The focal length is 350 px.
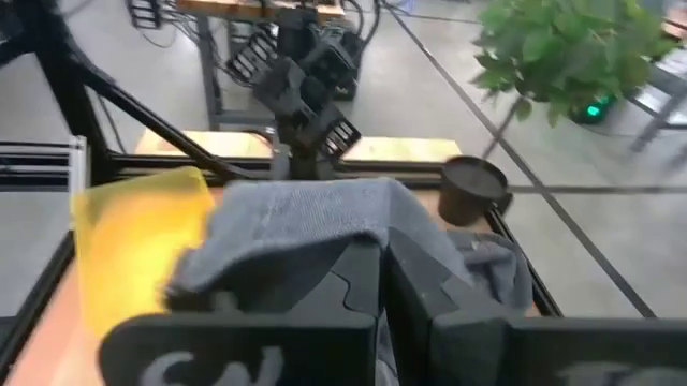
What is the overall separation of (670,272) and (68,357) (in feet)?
7.786

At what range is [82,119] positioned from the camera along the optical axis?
1.802ft

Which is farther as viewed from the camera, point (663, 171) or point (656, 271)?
point (663, 171)

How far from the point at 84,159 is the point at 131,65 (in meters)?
2.563

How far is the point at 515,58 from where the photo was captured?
1.358ft

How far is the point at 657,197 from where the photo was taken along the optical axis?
2.228 meters

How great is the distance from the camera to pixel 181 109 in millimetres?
2243

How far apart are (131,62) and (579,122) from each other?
12.335 feet

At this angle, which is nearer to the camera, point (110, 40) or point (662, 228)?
point (662, 228)

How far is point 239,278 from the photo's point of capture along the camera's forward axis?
0.380 ft

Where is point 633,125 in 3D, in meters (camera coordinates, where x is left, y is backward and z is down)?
(-2.540, -2.997, -0.562)

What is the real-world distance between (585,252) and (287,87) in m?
1.935

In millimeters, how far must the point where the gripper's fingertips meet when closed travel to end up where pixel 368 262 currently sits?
30

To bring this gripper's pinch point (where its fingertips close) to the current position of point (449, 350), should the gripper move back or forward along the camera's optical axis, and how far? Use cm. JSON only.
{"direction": "back", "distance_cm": 5.7}

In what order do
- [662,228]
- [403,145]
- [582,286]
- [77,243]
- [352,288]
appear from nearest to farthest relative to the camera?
[352,288] < [77,243] < [403,145] < [582,286] < [662,228]

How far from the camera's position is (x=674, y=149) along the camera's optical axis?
280.2cm

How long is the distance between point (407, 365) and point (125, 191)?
65.2cm

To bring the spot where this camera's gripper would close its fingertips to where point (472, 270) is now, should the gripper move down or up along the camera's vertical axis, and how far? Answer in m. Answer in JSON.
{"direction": "down", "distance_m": 0.114}

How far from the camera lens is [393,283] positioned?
0.084 meters

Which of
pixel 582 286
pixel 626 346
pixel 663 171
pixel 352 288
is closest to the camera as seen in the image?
pixel 626 346

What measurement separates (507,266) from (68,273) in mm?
685

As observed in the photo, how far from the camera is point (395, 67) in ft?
11.075

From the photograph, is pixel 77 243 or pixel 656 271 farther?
pixel 656 271

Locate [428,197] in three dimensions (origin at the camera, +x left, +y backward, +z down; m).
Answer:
(-0.182, -0.730, 0.015)

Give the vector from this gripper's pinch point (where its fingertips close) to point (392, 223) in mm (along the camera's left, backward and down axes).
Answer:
(-5, -1, -8)

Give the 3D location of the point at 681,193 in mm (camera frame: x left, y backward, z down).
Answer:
(-2265, -2304, 21)

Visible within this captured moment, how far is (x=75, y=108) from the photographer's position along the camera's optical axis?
0.535 meters
